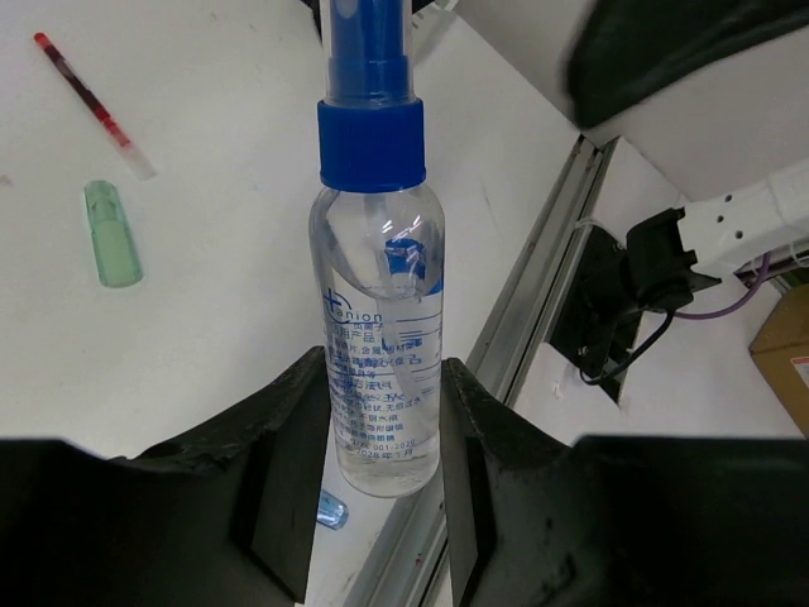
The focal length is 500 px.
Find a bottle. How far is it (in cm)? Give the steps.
Position in the image: (377, 316)
Edges: (310, 249), (444, 249)
Size in pixels = 444 − 310 = 134 px
Physical size ≈ 3.1 cm
Distance from the camera = focal length × physical size / size in pixels = 500 × 3.1 / 134 = 11.6 cm
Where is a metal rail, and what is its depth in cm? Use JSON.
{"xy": [531, 297], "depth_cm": 56.3}
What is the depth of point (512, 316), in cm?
53.7
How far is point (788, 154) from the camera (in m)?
0.649
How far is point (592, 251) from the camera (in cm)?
61.3
